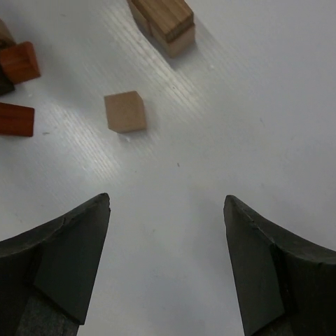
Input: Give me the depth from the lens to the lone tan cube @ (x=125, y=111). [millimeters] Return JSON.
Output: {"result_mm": 243}
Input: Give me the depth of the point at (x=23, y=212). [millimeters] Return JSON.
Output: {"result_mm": 284}
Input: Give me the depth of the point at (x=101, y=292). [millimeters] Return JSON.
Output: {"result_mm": 277}
